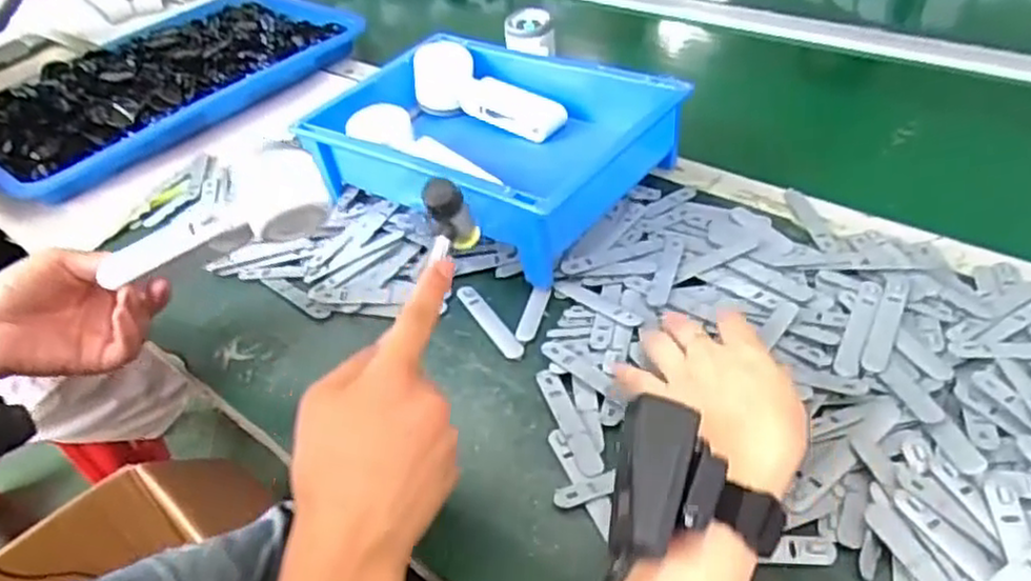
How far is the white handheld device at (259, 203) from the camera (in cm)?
53.8
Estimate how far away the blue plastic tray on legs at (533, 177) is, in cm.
70.1
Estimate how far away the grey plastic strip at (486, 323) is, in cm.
58.2
